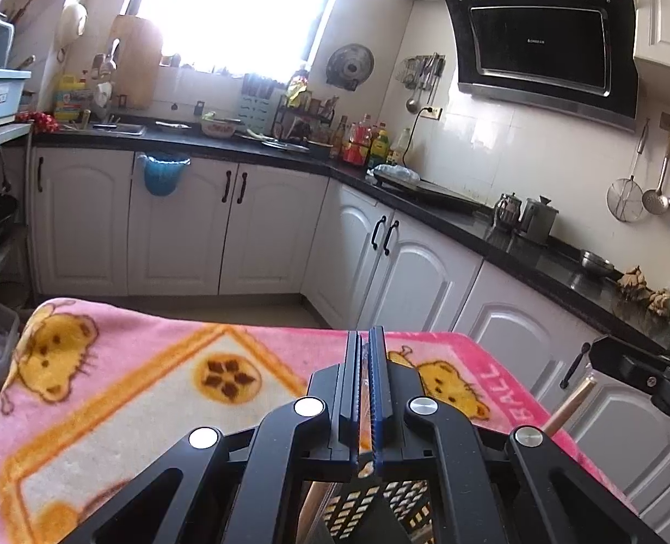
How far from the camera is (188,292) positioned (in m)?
1.360

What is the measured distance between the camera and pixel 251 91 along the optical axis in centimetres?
156.5

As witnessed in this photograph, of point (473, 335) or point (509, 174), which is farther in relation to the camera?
point (509, 174)

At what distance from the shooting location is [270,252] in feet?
4.805

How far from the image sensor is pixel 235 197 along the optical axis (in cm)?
125.9

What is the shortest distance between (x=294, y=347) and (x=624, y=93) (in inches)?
51.08

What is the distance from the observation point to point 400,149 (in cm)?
166.6

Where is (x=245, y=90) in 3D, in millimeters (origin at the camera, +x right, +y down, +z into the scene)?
(-489, -956, 1549)

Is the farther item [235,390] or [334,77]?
[334,77]

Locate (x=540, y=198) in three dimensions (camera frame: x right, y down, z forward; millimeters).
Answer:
(767, -275, 1066)

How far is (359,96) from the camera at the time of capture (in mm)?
1836

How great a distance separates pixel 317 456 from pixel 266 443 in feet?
0.037

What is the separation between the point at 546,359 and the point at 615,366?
67.4 centimetres

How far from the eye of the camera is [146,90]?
127.6 cm

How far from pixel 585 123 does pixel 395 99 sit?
1.175m

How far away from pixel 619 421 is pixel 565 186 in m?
0.932

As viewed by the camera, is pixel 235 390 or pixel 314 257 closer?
pixel 235 390

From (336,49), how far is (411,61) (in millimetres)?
470

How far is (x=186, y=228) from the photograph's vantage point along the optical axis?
1.213m

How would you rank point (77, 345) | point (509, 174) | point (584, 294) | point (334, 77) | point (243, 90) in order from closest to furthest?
point (77, 345)
point (584, 294)
point (509, 174)
point (243, 90)
point (334, 77)

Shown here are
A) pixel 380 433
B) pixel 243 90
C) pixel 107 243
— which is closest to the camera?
pixel 380 433

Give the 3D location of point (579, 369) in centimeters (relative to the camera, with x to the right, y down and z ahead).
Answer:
(54.6, 22.7, 58.7)

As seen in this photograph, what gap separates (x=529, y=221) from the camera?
3.489 ft
